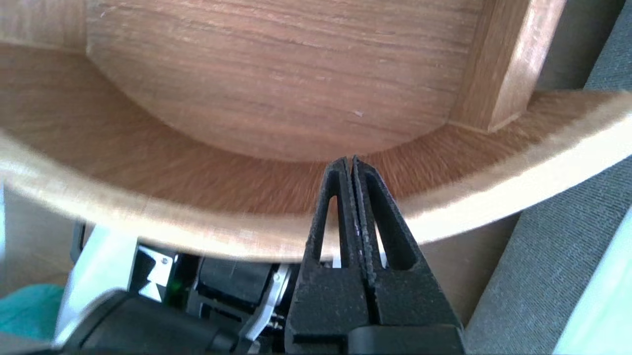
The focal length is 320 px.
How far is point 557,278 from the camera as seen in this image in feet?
1.520

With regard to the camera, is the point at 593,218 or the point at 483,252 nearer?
the point at 593,218

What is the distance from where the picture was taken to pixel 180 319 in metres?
0.324

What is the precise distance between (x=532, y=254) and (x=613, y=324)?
163 millimetres

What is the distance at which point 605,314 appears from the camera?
38.8cm

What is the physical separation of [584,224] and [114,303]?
0.594 metres

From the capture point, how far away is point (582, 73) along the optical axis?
1.833 ft

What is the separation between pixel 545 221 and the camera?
0.526m

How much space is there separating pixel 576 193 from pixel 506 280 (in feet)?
0.704

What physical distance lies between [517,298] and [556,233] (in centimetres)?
13.6

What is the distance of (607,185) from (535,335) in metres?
0.243

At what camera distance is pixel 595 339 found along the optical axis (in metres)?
0.395

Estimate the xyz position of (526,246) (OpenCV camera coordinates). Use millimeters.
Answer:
(370, 120, 561)

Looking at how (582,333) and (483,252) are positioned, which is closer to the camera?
(582,333)

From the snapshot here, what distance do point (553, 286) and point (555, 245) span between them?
0.207 ft

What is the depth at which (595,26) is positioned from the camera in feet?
1.763

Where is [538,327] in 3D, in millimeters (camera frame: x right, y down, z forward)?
(334, 224, 478)

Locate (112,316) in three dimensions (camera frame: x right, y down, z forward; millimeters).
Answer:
(-202, 135, 312)

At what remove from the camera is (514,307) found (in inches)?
21.57

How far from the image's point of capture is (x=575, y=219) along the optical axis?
0.459m

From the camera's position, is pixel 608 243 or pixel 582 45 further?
pixel 582 45
